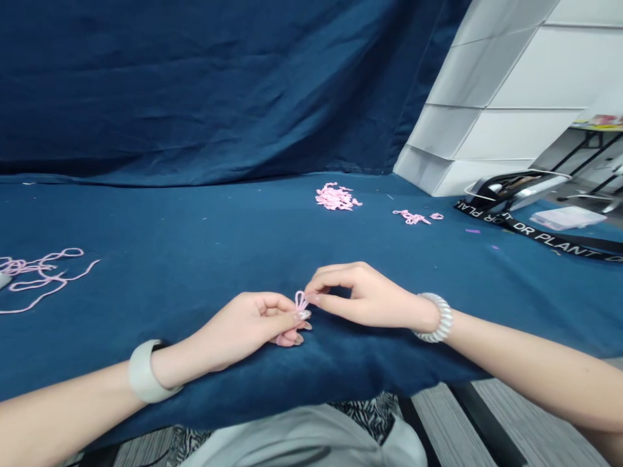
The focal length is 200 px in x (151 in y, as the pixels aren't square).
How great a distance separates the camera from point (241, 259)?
336 millimetres

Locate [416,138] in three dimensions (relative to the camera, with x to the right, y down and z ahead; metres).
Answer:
(0.300, -0.362, 0.603)

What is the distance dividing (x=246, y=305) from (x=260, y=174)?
0.535 m

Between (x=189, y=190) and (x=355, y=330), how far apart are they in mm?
585

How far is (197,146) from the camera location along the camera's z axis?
528mm

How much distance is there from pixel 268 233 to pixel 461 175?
516mm

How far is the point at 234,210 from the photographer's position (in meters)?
0.468

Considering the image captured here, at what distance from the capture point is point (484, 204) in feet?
1.576

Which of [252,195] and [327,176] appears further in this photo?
[327,176]

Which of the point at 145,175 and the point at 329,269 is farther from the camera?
the point at 145,175

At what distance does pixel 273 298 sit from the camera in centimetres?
22.2

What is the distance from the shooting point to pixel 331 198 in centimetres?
52.6

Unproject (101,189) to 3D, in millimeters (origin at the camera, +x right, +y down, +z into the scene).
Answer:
(-581, -160, 533)

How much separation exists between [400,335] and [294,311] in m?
0.132

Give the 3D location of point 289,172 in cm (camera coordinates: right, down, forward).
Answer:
(-7.4, -26.2, 65.4)

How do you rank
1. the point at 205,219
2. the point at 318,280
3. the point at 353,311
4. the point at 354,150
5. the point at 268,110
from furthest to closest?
the point at 354,150, the point at 268,110, the point at 205,219, the point at 318,280, the point at 353,311

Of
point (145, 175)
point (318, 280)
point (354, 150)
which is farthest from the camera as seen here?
point (354, 150)

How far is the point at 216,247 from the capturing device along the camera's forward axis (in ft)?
1.176

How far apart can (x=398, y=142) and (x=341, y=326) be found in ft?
2.219

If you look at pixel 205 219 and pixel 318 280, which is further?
pixel 205 219

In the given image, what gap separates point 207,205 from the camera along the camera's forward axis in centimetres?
48.4

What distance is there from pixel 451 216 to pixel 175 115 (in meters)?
0.718

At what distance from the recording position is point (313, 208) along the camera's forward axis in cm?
49.6
